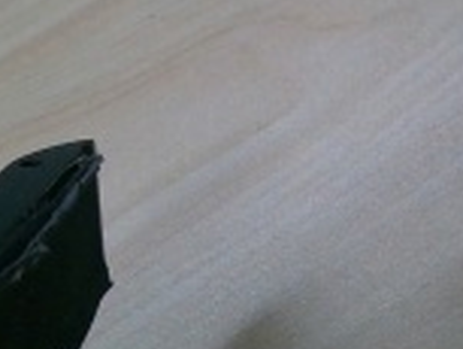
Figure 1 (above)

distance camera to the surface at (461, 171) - 0.122 metres
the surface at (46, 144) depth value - 0.159 metres
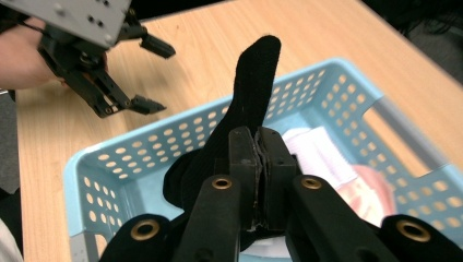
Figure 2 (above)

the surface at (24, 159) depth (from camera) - 0.277 metres
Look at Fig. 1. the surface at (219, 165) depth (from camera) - 0.141 metres
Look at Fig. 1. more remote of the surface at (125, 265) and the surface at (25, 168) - The surface at (125, 265)
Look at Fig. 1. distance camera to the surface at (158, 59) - 0.158 metres
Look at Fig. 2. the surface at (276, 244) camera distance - 0.227 metres
